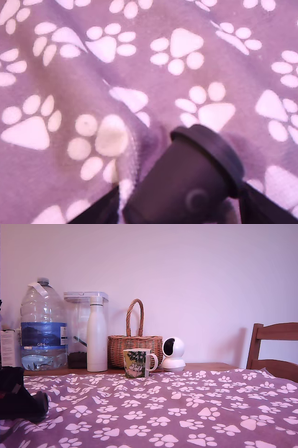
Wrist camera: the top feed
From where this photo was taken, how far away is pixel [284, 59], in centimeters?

19.0 cm

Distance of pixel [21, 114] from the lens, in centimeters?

16.1 cm

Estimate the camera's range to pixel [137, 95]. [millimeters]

169 mm

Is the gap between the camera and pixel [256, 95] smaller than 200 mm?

yes

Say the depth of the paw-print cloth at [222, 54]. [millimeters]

172 mm

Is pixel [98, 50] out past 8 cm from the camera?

yes

